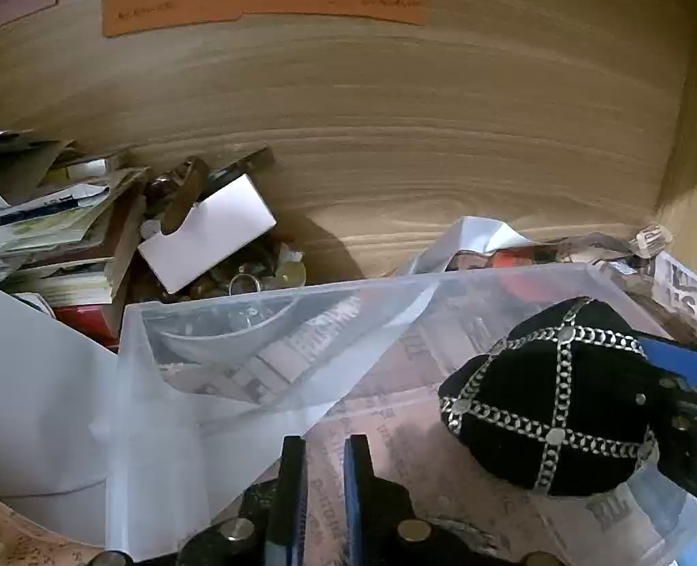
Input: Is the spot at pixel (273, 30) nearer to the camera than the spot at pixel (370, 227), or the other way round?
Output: the spot at pixel (273, 30)
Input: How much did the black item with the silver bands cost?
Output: I can't tell its price from the photo.
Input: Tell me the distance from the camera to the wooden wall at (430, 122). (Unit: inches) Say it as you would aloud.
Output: eleven inches
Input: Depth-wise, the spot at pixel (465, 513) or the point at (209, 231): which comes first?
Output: the spot at pixel (465, 513)
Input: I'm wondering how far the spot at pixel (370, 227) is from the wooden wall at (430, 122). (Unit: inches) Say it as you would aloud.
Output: four inches
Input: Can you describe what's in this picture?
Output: A gripper reaches over a clear plastic container near a black rounded item decorated with silver chain-like bands, with stacked papers and assorted clutter behind it against a wood-grain panel.
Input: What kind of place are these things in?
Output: They're in a cluttered space with wood-grain panelling behind them, like a shelf or cabinet.
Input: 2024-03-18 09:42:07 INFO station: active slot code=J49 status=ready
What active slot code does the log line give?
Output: J49
